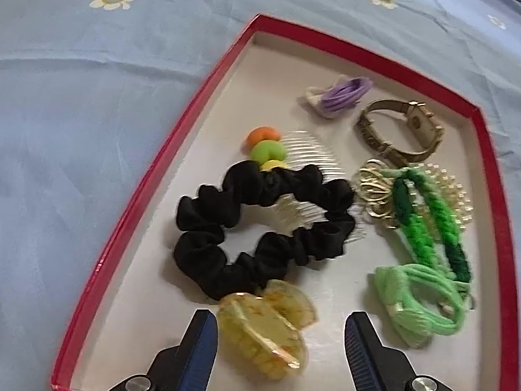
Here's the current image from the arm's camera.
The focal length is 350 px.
(1) If the box drawn around the watch is expanded until it covers the black scrunchie too, which vertical edge of the box stays where it was, the right or left one?
1: right 2: left
Solution: 1
(2) Which horizontal direction in the camera image points from the black scrunchie toward the watch: left or right?
1: right 2: left
Solution: 1
(3) If the image is revealed gradually from the bottom up, which of the watch or the black scrunchie appears last?
1: the black scrunchie 2: the watch
Solution: 2
(4) In pixel coordinates with the origin at the top-left and y increasing downward, which has the smaller y value: the black scrunchie or the watch?
1: the watch 2: the black scrunchie
Solution: 1
